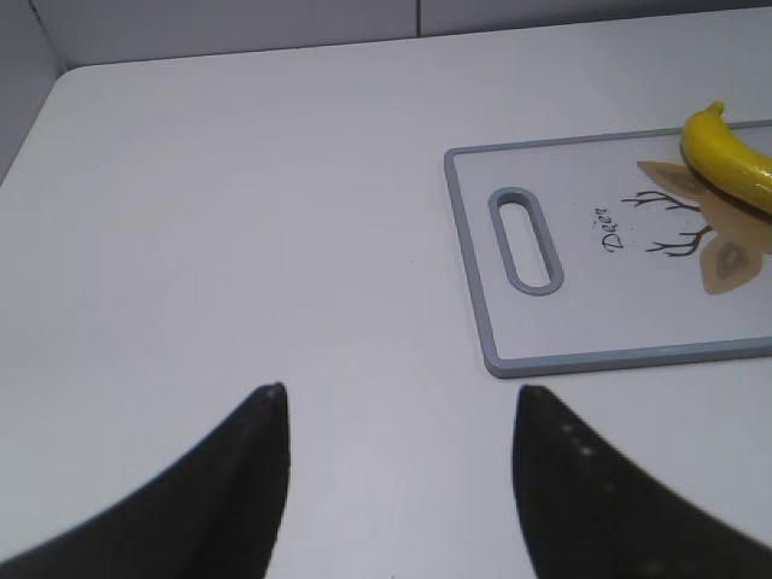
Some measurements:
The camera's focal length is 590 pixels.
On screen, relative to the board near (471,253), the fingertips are lower.
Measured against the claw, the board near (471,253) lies right.
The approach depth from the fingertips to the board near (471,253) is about 31.7 cm.
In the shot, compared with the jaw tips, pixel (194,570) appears lower.
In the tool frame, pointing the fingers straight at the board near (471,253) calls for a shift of 5.7 cm right and 6.9 cm down.
